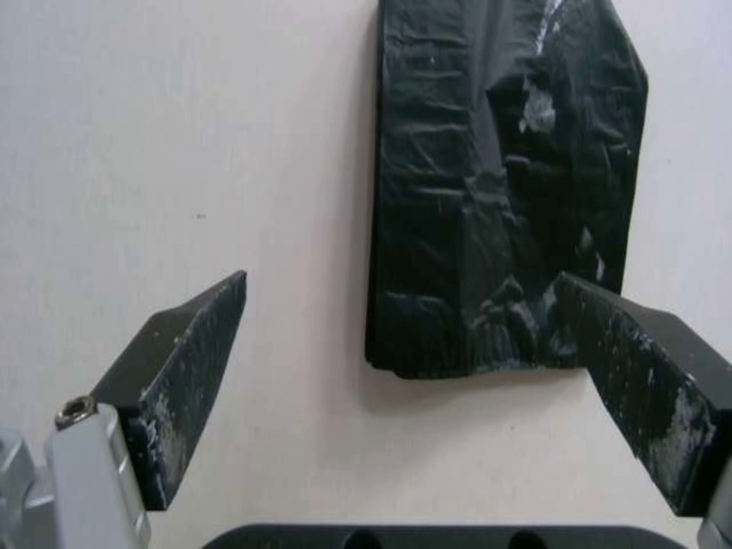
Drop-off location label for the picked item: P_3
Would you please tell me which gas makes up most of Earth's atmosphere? Nitrogen
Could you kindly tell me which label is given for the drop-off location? The drop-off location label is P_3.
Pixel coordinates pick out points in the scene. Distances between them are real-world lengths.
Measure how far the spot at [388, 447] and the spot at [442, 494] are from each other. 7.9 centimetres
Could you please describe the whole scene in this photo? A wrinkled black plastic bag or wrapped bundle lies on a plain, pale surface. Two dark, worn gripper fingers reach in from the lower left and lower right, with the bag's lower edge near the right one. Nothing else is resting on the surface apart from a few tiny specks.
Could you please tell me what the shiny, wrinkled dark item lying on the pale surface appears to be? A folded black plastic bag or wrapping
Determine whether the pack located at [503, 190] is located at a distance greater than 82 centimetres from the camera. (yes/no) No
